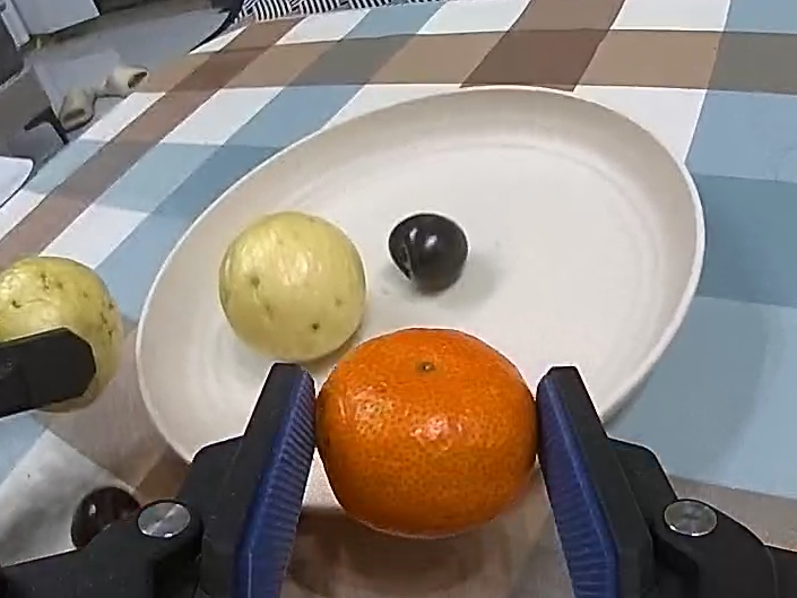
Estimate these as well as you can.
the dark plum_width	2.6 cm.
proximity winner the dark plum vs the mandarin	The mandarin.
